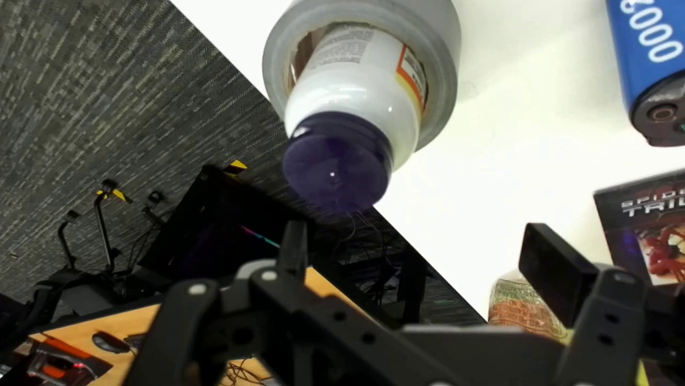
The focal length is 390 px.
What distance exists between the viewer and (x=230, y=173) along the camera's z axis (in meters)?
1.640

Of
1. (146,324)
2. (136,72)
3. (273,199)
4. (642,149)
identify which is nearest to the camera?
(642,149)

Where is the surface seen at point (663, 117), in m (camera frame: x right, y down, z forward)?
(0.148, -0.035, 0.181)

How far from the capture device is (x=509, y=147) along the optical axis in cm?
26.8

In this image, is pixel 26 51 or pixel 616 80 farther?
pixel 26 51

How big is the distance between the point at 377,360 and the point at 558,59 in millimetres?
210

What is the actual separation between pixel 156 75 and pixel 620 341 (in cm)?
150.5

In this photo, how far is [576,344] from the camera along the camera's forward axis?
0.264ft

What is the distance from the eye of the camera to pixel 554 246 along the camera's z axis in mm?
136

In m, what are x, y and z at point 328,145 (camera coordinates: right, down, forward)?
(-0.006, -0.019, 0.157)

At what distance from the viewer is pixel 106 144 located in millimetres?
1719

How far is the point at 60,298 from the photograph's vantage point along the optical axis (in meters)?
1.904

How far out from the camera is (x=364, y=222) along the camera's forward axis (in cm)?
163.9

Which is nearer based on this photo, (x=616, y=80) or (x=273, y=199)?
(x=616, y=80)

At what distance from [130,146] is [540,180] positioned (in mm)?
1763

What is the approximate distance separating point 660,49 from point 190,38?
125.7 cm

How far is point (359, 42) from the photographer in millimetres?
179

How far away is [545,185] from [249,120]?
1.225 meters

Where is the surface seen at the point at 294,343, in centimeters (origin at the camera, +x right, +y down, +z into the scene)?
(-1.2, 3.7, 9.5)

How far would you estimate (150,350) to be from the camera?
0.278 feet

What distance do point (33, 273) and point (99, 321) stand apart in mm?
3069

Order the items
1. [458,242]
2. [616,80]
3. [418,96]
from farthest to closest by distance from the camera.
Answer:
[458,242]
[616,80]
[418,96]

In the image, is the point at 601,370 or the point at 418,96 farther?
the point at 418,96
